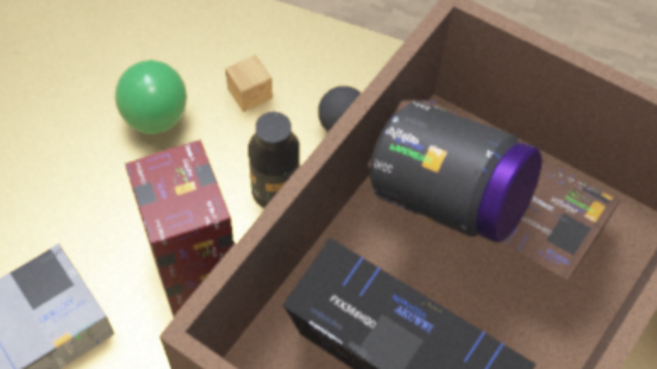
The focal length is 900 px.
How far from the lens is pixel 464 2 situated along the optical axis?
30.18 inches

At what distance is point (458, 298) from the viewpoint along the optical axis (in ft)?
2.475

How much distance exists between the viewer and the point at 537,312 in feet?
2.463

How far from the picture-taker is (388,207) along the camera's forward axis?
798 mm

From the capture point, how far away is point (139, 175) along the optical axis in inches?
25.78

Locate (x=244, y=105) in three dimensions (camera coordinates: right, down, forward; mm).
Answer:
(-78, -73, 843)

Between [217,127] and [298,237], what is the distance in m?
0.170

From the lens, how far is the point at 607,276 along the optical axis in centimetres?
77.0

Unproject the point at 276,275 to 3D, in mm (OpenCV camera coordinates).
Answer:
(-42, 73, 727)

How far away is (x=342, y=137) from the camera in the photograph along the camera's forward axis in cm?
69.3

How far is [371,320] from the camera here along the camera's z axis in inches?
24.80

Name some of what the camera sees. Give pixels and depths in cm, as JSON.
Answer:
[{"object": "box", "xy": [407, 344], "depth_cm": 62.2}, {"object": "ball", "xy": [151, 97], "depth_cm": 78.4}, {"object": "bottle", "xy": [271, 156], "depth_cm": 73.2}]
